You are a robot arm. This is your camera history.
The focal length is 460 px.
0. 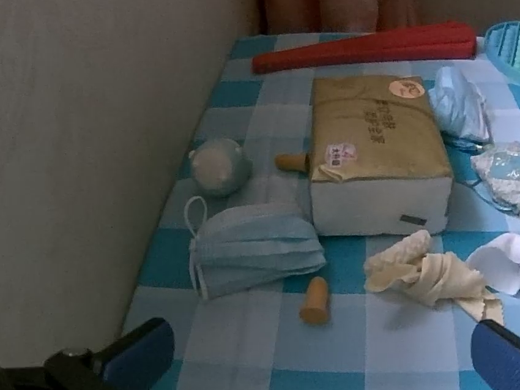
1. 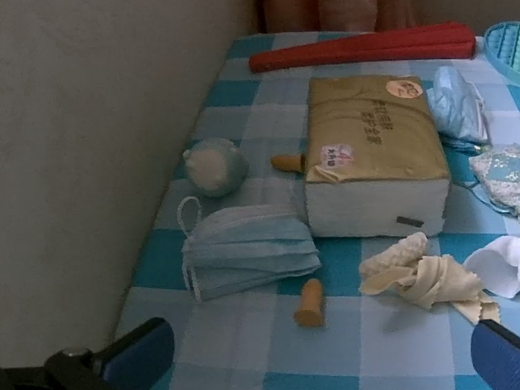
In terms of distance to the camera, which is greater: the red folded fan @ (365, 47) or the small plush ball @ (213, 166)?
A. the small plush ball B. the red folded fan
B. the red folded fan
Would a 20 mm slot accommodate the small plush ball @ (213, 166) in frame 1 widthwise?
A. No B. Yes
A. No
